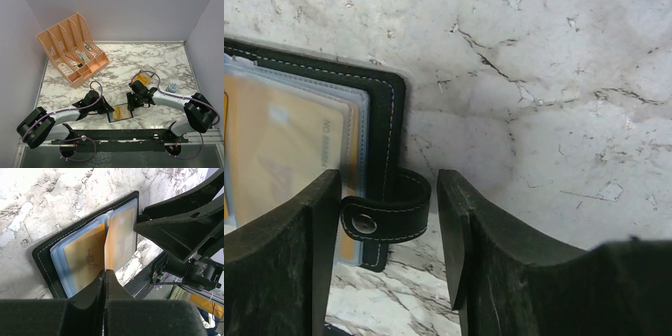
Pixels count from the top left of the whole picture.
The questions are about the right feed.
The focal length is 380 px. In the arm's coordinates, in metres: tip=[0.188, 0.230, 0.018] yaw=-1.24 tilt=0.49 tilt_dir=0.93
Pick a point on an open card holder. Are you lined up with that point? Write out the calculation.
Open card holder: pixel (379, 107)
Where the gripper would land: (390, 176)
Error right in the image ≈ -0.004 m
Error up in the image ≈ 0.030 m
Image right, in the arm's axes = (cos(yaw), sin(yaw)) = (cos(-1.24), sin(-1.24)) = (0.325, -0.946)
Image up, in the arm's axes = (-sin(yaw), cos(yaw)) = (0.946, 0.325)
Move = error right · image right + error up · image up = -0.004 · (0.325, -0.946) + 0.030 · (0.946, 0.325) = (0.027, 0.014) m
Goal = tip + move = (0.188, 0.230) + (0.027, 0.014) = (0.215, 0.244) m
Distance to move = √(0.027² + 0.014²) = 0.030 m
Lined up (within 0.02 m)? 0.030 ≥ 0.02, so no
